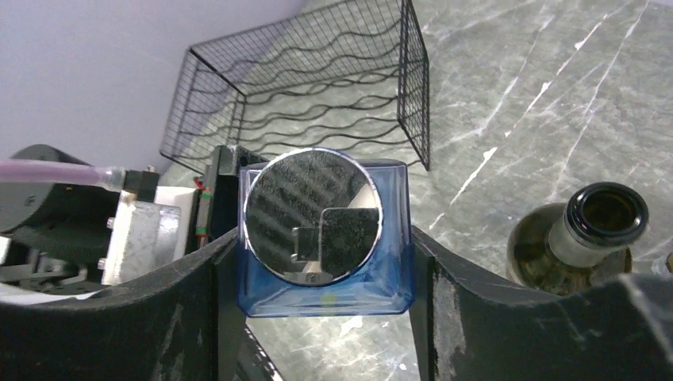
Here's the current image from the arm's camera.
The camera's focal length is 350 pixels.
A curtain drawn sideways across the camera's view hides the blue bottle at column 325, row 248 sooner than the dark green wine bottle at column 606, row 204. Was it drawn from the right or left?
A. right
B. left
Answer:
B.
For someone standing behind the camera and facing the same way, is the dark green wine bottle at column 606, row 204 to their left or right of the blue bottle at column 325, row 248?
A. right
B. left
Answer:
A.
